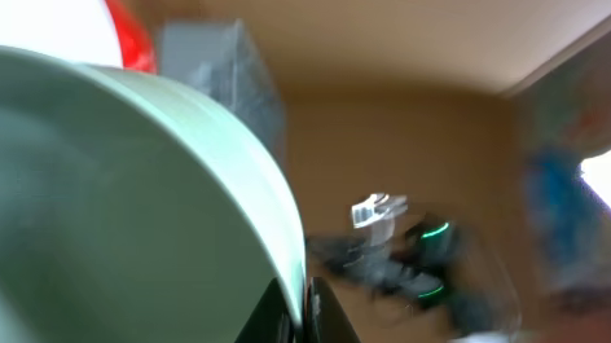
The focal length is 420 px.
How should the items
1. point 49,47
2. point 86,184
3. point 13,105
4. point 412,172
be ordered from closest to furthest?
point 13,105 → point 86,184 → point 49,47 → point 412,172

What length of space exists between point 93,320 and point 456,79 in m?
1.062

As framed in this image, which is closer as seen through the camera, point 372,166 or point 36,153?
point 36,153

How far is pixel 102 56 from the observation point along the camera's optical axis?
0.390m

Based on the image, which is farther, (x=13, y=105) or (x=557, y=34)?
(x=557, y=34)

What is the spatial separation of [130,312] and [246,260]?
0.150ft

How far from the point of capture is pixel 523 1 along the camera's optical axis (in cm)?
71.2

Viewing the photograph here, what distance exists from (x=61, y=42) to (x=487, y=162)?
1076 mm

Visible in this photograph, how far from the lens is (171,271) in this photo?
0.453ft

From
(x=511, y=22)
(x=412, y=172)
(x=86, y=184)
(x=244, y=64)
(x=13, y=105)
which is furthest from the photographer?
(x=412, y=172)

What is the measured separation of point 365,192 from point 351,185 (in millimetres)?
43

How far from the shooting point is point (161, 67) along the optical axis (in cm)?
54.8

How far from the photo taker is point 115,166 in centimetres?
13.0

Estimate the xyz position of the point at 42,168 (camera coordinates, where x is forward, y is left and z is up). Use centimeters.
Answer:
(12.5, 7.9, 0.1)

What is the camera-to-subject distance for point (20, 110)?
110 mm

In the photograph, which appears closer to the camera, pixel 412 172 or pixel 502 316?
pixel 502 316

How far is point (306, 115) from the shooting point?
47.62 inches

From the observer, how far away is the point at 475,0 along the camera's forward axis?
0.703 meters

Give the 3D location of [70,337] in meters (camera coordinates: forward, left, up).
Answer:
(0.132, 0.073, -0.052)

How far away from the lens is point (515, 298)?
3.609 feet

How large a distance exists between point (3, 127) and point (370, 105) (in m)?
1.134

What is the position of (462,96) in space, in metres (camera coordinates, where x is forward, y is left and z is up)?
(1.167, -0.440, 0.211)

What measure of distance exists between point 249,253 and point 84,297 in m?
0.059
